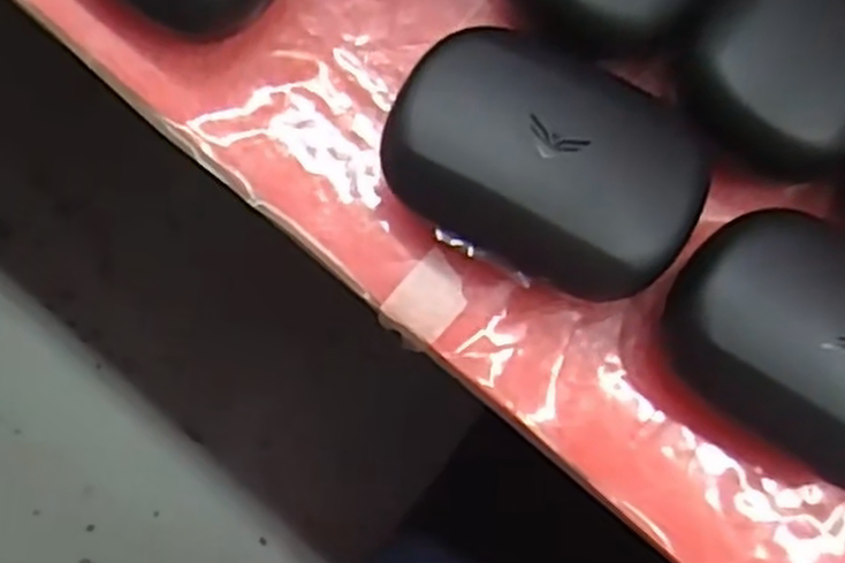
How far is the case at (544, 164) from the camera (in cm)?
24.7
